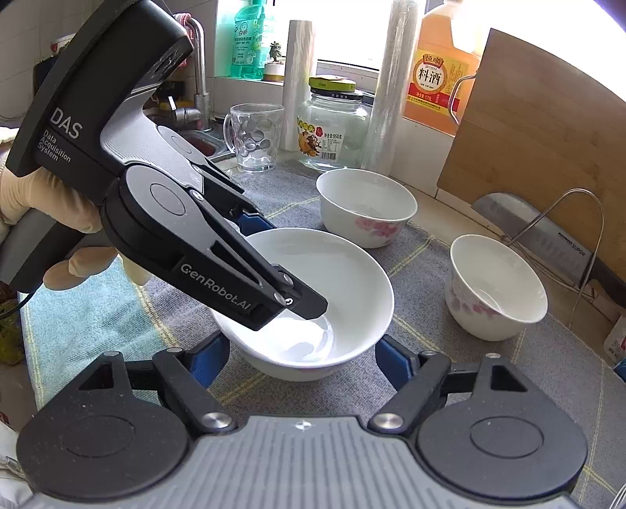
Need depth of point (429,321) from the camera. about 240 millimetres
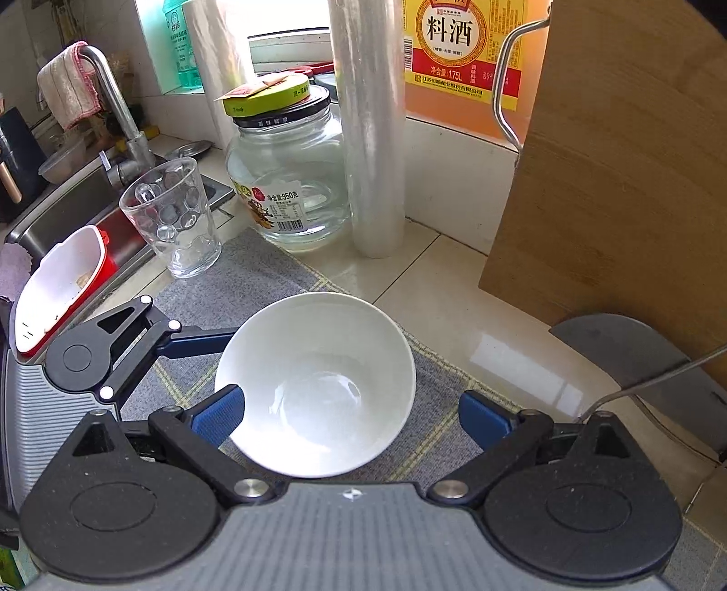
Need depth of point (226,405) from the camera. about 113 millimetres
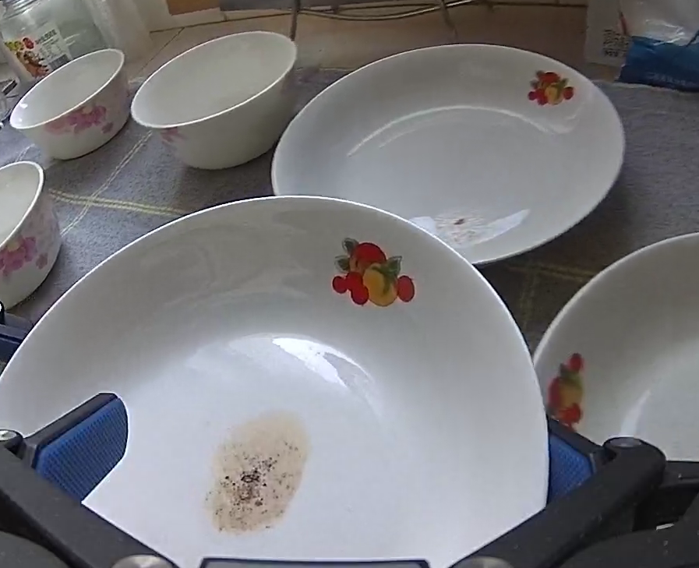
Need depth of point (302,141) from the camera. about 319 millimetres
